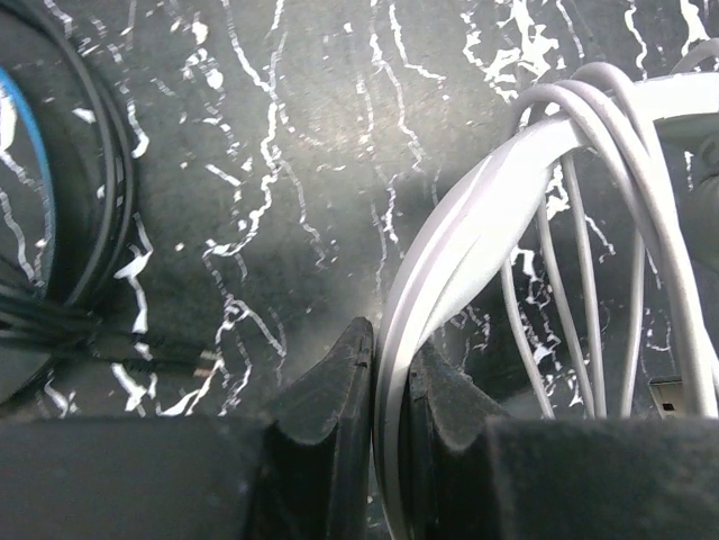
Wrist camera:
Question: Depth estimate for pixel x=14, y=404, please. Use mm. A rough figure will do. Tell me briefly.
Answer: Roughly 246 millimeters.

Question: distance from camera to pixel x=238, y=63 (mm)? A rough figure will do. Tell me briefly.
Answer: Depth: 237 millimeters.

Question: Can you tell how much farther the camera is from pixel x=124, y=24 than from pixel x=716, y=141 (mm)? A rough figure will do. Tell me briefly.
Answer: 120 millimeters.

